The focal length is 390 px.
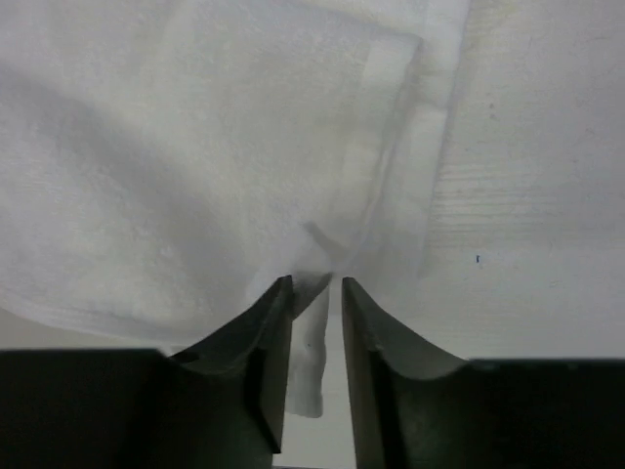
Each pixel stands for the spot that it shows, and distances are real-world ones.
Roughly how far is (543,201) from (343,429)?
188 mm

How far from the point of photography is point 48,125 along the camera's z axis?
201mm

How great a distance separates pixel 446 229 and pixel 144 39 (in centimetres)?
17.7

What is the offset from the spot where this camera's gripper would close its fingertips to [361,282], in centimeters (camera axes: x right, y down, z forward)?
(2.5, 0.6, 6.8)

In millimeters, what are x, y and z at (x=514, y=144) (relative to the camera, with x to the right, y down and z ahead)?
(92, -46, 181)

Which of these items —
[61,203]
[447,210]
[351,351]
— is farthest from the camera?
[61,203]

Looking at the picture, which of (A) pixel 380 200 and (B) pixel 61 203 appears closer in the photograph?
(A) pixel 380 200

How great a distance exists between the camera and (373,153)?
188 mm

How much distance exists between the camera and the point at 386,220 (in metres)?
0.201

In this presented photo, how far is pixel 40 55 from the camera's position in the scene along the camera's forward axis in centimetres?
18.8

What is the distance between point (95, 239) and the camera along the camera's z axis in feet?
0.736

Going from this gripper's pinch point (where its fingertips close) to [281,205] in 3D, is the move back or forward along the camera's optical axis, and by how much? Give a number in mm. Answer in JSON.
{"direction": "forward", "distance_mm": 54}

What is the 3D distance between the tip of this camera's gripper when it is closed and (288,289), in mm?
17

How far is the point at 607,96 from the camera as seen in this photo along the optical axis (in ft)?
0.556

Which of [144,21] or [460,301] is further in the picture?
[460,301]

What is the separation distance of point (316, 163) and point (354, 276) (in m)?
0.066

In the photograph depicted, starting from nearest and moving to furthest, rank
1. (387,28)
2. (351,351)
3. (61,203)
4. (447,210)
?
(351,351), (387,28), (447,210), (61,203)

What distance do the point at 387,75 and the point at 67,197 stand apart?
186 mm

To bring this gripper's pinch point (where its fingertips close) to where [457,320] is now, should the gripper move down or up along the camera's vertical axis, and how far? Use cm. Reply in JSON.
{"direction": "down", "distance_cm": 2.8}

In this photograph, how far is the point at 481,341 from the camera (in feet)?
0.728

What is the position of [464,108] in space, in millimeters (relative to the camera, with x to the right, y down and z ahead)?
(67, -61, 178)

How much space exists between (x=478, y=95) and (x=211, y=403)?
0.578 feet

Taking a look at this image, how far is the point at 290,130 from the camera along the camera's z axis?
7.53 inches

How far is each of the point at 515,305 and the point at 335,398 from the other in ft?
0.408

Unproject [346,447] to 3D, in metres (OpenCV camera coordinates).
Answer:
(0.018, 0.143, 0.264)

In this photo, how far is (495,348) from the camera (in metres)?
0.222

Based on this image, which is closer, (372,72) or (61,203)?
(372,72)
